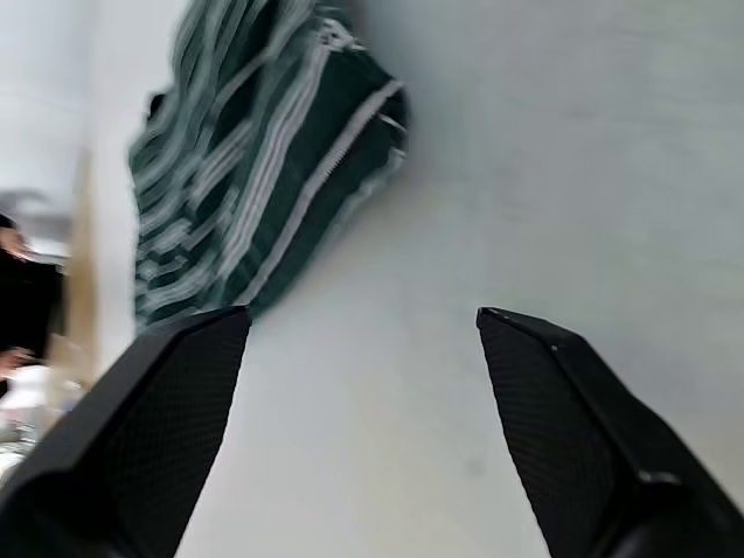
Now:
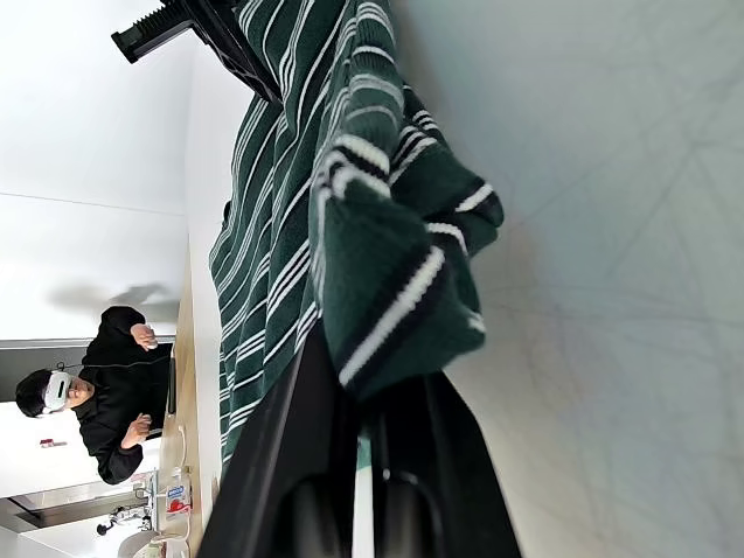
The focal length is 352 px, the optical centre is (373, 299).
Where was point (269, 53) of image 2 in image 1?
out of view
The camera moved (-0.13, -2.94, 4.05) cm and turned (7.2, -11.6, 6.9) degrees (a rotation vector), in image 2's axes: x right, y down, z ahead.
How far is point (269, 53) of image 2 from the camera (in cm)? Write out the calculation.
Same point in image 1: out of view, so can't triangulate
Depth by eye ≈ 18.1 cm
